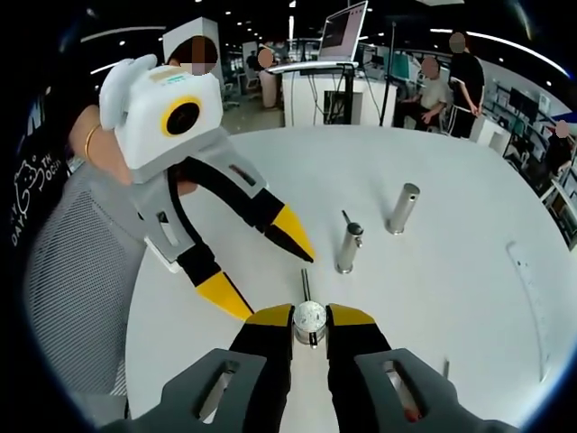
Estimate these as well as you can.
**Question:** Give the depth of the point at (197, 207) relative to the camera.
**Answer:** 26.0 cm

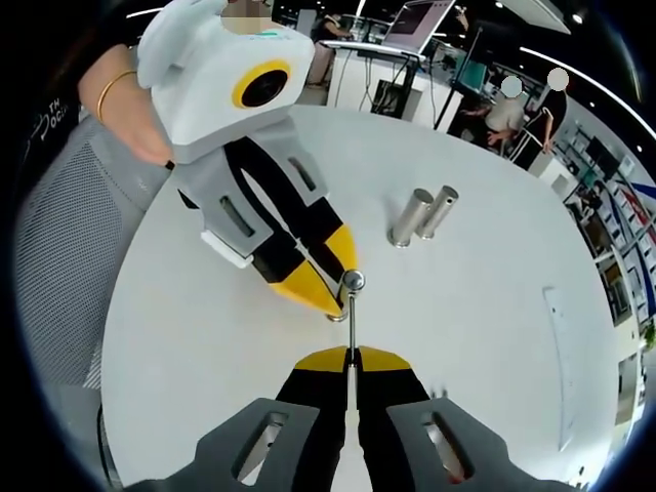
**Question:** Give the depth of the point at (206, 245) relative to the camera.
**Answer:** 18.2 cm

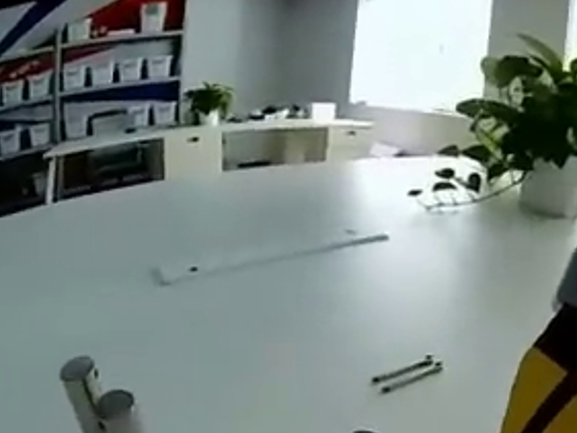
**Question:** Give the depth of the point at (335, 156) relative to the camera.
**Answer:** 342.3 cm

